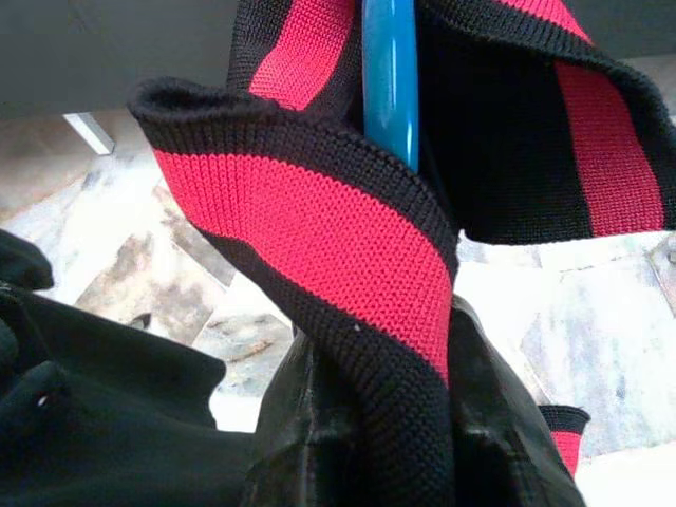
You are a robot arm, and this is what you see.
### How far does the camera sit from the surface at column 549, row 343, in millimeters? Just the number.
821

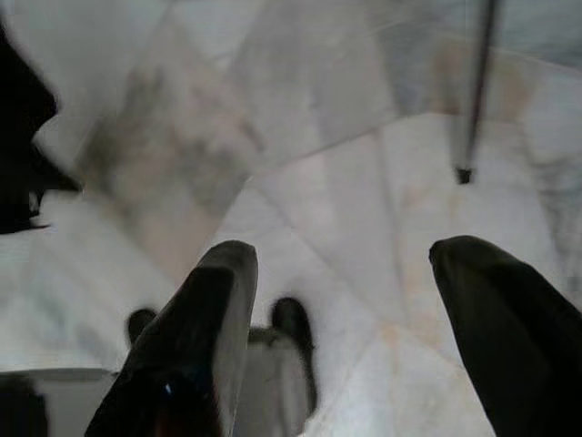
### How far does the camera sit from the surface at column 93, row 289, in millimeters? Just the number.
720

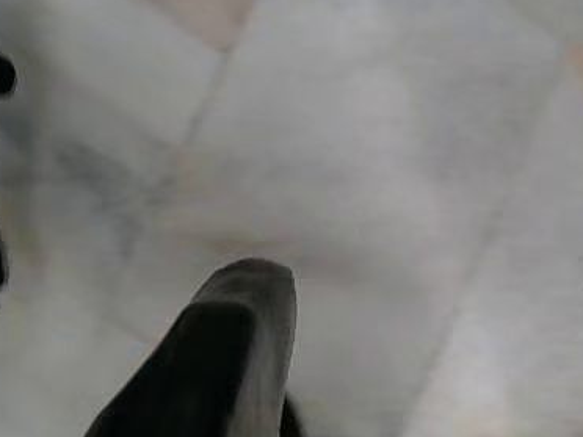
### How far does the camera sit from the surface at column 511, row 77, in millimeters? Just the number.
658

